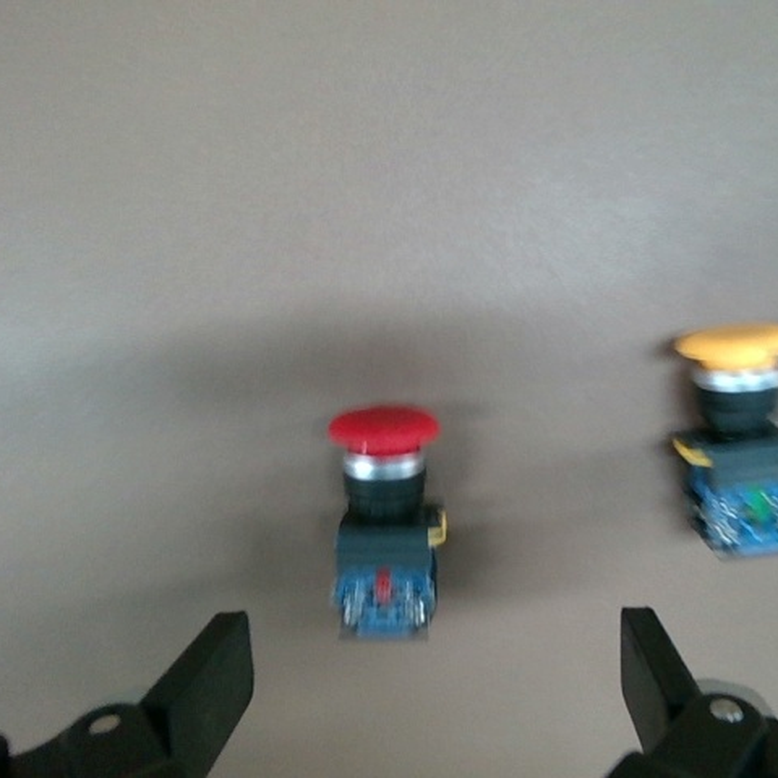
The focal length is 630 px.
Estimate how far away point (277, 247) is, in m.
0.22
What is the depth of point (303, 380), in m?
0.23
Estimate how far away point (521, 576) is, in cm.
24.5
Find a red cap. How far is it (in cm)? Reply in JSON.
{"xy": [381, 430], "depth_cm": 21.5}
